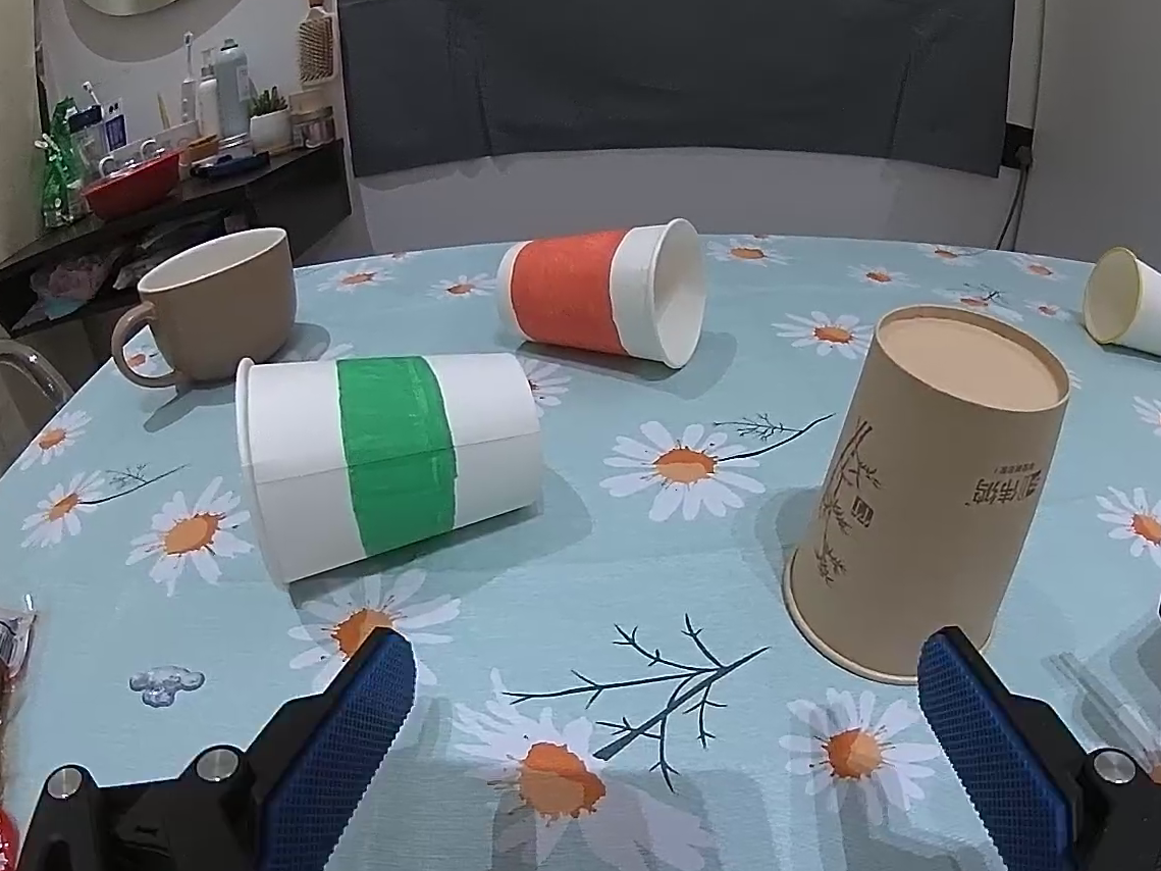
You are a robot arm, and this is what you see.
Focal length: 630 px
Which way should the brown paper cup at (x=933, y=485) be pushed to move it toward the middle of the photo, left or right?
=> Left.
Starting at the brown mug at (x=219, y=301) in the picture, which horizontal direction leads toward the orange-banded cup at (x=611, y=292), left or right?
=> Right.
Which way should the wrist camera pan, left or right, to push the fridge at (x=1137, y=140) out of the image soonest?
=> Left.
